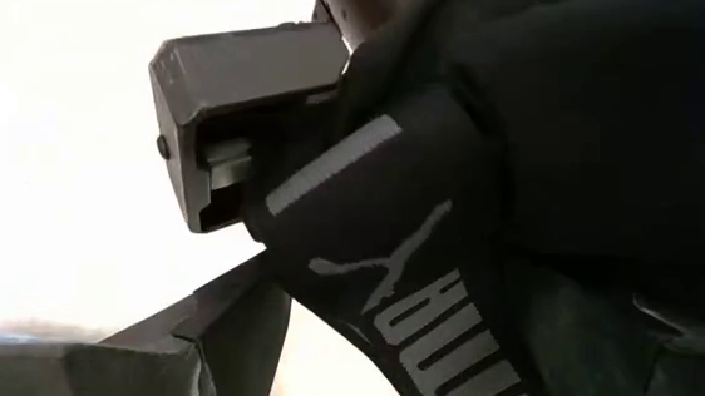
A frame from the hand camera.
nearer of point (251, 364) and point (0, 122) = point (251, 364)
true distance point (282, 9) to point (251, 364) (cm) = 45
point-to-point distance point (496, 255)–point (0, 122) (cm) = 41
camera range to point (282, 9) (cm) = 45
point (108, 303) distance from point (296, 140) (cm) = 32
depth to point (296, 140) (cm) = 10
